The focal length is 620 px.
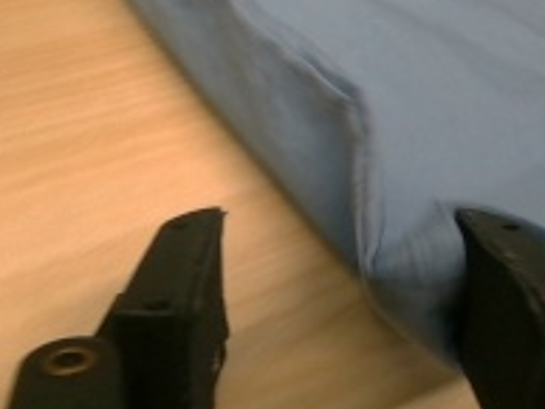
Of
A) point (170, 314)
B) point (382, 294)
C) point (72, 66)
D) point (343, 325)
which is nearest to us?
point (170, 314)

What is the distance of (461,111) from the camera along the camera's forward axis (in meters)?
0.170

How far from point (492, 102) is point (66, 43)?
11.6 centimetres

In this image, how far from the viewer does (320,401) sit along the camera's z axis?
11.5 centimetres

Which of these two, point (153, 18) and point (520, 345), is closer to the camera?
point (520, 345)

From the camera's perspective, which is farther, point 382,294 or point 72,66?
point 72,66

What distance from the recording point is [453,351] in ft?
0.321

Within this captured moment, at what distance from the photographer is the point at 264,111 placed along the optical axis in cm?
13.4

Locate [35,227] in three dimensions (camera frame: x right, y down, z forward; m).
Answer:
(-0.047, 0.005, 0.123)

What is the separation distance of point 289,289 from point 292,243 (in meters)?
0.011

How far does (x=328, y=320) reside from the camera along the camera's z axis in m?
0.126

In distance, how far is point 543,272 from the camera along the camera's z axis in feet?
0.261

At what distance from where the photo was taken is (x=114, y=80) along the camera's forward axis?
149 millimetres

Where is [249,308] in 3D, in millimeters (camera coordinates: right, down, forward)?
(-4, 21, 123)

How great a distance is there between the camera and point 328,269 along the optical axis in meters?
0.123

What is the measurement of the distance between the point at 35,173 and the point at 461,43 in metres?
0.128

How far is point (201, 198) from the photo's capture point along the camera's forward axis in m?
0.134

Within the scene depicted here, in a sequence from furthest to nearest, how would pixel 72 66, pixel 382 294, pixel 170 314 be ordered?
pixel 72 66 → pixel 382 294 → pixel 170 314

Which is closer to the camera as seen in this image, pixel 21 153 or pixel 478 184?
pixel 21 153

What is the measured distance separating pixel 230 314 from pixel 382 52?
0.094 metres

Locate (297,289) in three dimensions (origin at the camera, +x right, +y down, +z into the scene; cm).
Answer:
(0.5, 1.8, 12.8)

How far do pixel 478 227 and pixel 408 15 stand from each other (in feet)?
0.368
